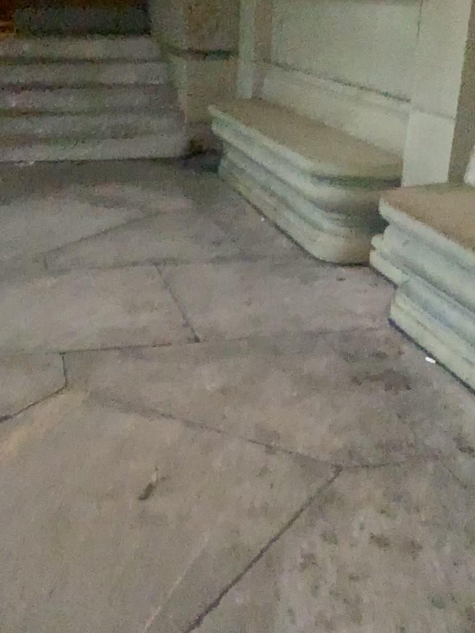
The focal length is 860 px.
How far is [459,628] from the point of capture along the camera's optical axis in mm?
1772

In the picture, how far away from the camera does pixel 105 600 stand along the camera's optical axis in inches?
71.6

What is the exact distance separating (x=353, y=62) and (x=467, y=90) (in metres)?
1.48

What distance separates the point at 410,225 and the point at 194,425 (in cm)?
112

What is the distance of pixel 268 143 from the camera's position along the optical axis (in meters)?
4.85

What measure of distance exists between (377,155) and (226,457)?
7.17 feet

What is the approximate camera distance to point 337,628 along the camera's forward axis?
5.77 ft

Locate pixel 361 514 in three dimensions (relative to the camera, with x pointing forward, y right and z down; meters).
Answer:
(2.16, 0.31, 0.50)

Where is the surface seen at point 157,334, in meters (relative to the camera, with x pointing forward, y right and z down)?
(3.25, -0.30, 0.07)

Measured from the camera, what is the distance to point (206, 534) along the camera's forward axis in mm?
2061

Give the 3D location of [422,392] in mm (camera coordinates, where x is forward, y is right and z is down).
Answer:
(2843, 605, 249)

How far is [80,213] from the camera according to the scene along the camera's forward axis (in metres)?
4.95

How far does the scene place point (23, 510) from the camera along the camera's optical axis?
7.00 ft

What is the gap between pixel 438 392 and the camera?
2.85 meters

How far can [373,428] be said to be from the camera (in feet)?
8.51

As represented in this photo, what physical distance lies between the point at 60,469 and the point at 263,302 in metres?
1.50
